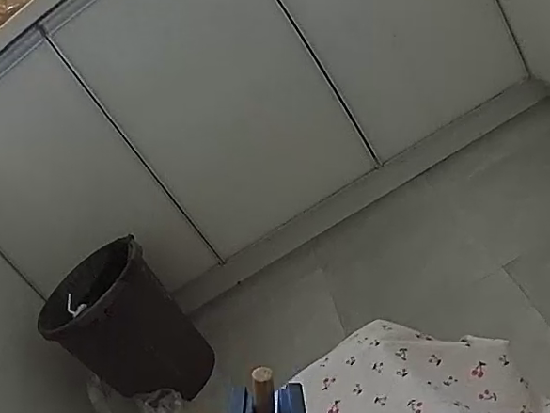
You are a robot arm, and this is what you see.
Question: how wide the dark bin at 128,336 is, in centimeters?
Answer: 20.8 cm

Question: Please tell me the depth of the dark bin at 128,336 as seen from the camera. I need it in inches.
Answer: 40.3 in

